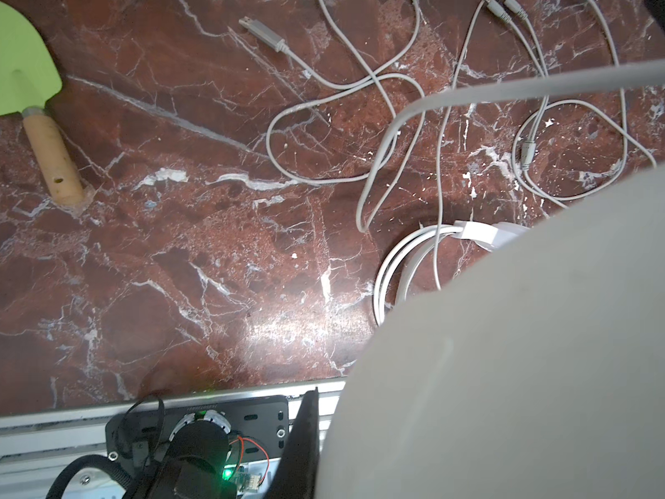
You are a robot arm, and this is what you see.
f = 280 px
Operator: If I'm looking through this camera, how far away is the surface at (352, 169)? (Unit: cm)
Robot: 34 centimetres
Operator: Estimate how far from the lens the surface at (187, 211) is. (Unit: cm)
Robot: 31 centimetres
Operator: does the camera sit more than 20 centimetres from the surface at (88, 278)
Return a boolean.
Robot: True
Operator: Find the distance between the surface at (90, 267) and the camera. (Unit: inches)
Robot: 12 inches
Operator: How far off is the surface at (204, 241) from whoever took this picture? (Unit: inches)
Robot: 12 inches
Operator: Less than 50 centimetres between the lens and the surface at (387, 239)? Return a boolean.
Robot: True
